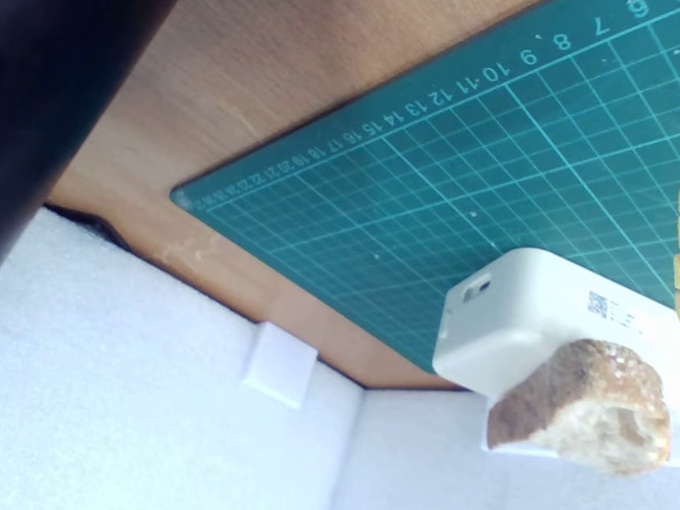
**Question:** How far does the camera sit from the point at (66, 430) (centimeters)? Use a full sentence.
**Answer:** Looking through the camera, the point at (66, 430) is about 47.1 centimeters away.

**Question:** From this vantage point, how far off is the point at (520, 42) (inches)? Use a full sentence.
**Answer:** Relative to the camera, the point at (520, 42) sits at a depth of 8.7 inches.

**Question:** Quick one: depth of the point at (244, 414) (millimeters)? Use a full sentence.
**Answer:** In this image, the depth of the point at (244, 414) is roughly 585 millimeters.

